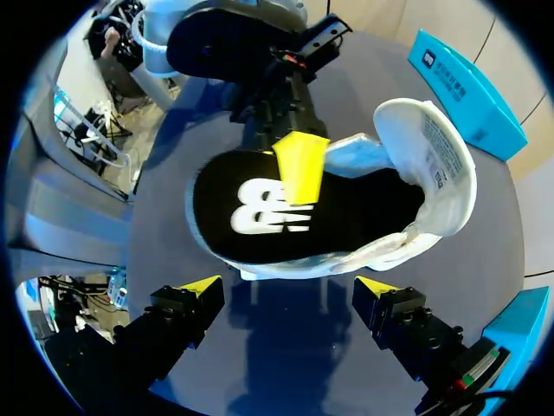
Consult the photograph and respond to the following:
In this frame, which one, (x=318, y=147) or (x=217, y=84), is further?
(x=217, y=84)

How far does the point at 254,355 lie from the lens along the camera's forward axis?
165 millimetres

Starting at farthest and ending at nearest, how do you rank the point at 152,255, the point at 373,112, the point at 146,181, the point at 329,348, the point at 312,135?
the point at 373,112, the point at 146,181, the point at 152,255, the point at 329,348, the point at 312,135

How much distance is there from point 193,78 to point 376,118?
45.2cm

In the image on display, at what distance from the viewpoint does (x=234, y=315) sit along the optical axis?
180 millimetres

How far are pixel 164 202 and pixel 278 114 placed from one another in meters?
0.218

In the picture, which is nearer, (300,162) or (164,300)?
(164,300)

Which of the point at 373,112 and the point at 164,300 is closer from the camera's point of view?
the point at 164,300

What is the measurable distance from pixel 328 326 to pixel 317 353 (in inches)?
1.50

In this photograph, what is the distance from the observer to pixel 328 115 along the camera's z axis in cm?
25.0

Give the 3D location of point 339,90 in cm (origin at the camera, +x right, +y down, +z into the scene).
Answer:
(9.3, -22.4, 26.9)

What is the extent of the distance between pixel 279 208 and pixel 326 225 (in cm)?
3.6

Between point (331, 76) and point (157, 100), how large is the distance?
4.562 ft

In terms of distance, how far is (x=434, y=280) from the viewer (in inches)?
7.01

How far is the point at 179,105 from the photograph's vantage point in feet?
0.914

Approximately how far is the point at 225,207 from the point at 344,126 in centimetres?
23.6

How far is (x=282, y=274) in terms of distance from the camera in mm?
111

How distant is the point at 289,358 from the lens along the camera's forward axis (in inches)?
6.45

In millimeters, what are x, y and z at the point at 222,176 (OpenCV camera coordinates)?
(-32, -18, 83)

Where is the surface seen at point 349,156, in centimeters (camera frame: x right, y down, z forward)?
(4.1, -3.9, 11.6)

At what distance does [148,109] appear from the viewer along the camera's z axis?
138.3cm

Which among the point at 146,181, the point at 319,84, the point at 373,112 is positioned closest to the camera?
the point at 146,181

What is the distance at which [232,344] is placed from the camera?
169 millimetres
